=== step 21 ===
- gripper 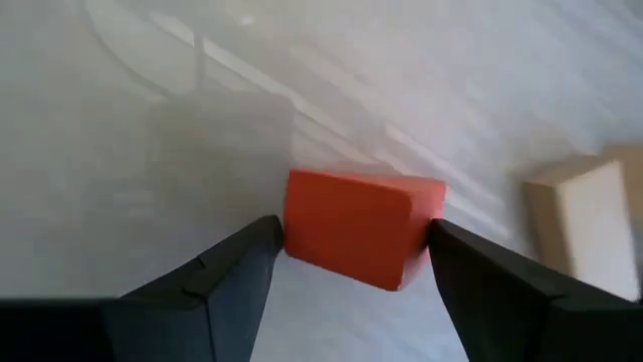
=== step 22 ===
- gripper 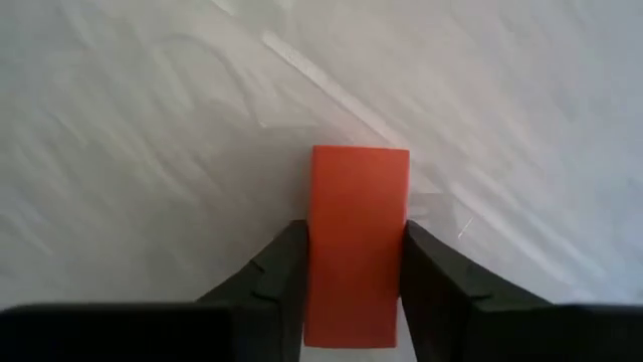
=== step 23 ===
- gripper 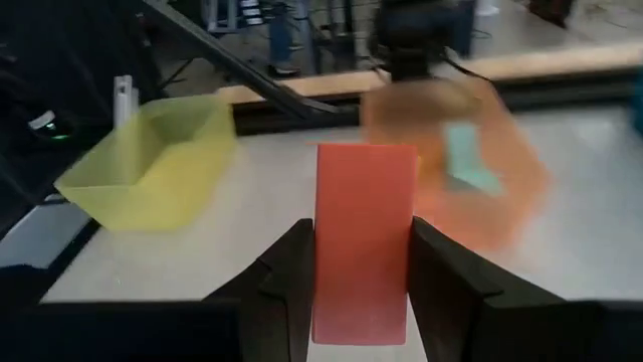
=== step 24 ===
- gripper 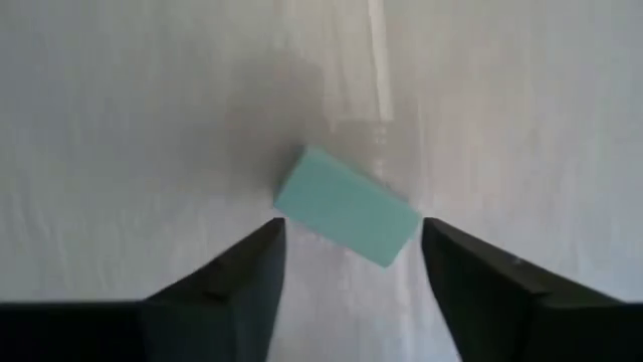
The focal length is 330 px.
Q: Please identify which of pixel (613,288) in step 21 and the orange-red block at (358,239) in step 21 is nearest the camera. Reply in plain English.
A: The nearer one is the orange-red block at (358,239) in step 21.
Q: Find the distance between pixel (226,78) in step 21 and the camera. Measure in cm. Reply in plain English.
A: That's 10.6 centimeters.
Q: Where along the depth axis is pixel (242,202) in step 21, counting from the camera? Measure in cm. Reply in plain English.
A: 11.3 centimeters from the camera.
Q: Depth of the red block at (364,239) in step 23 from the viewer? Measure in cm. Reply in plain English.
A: It's 9.8 centimeters away.
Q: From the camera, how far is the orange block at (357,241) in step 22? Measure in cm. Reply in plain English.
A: It's about 9.4 centimeters away.
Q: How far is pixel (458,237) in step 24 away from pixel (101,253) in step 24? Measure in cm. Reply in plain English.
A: That's roughly 15.5 centimeters.
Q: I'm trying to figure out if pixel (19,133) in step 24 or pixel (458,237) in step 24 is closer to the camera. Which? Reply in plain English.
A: pixel (458,237) in step 24
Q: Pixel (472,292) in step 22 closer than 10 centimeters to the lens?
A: yes
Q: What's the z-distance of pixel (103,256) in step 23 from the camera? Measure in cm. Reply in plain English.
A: Pixel (103,256) in step 23 sits about 32.4 centimeters away.
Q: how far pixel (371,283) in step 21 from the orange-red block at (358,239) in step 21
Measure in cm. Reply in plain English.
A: Roughly 1.3 centimeters.
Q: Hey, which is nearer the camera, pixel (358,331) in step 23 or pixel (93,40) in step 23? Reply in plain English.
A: Pretty sure it's pixel (358,331) in step 23.
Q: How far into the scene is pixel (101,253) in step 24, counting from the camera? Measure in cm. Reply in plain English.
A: The depth is 15.2 centimeters.
